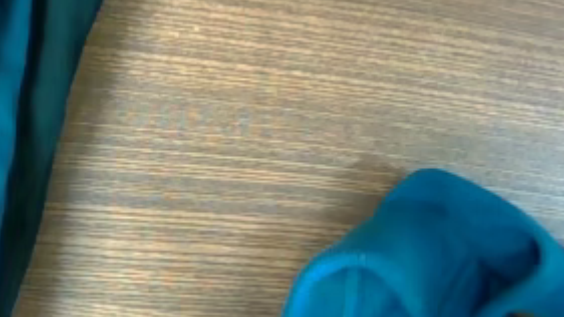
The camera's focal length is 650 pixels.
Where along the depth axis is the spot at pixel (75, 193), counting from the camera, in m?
The spot at pixel (75, 193) sits about 0.267 m away.
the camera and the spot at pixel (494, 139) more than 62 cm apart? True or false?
false
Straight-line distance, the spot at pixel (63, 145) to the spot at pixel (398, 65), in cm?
Estimated: 15.5 cm.
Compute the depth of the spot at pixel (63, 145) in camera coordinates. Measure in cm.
It's roughly 26.6 cm from the lens.
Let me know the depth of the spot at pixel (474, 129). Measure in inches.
Roughly 12.5 in.
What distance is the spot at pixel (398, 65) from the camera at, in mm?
I'd estimate 308 mm.
